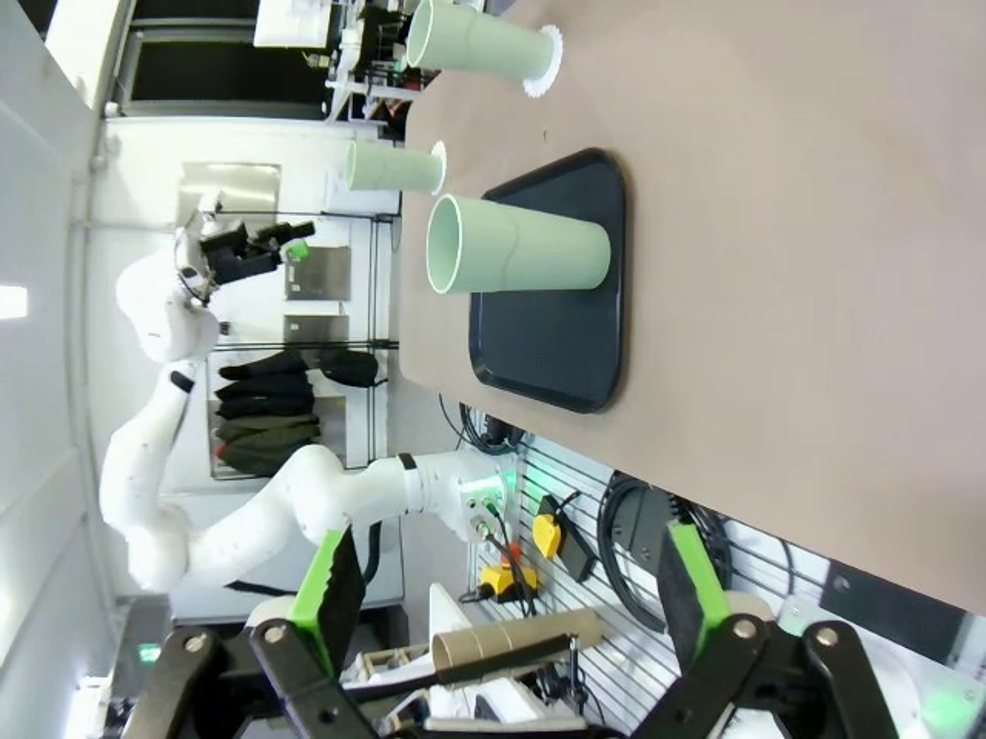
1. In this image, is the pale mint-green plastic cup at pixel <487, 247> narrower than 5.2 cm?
no
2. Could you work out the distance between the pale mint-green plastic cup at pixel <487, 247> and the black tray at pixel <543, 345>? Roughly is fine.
21 cm or so.
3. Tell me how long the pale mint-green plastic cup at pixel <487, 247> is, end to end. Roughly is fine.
around 17 cm
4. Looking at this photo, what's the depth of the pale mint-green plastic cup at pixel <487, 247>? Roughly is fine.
Depth: 45 cm.
